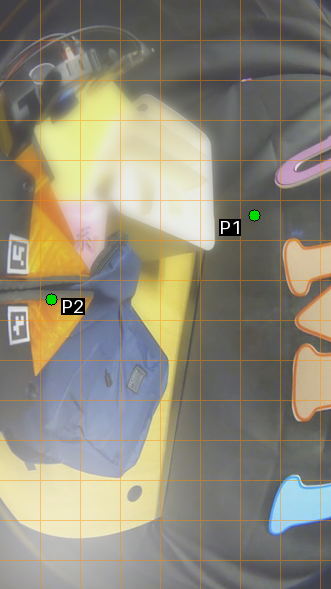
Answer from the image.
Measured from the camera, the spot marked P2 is ten centimetres away.
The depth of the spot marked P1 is fifty-two centimetres.
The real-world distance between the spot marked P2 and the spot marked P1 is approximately fifty-eight centimetres.
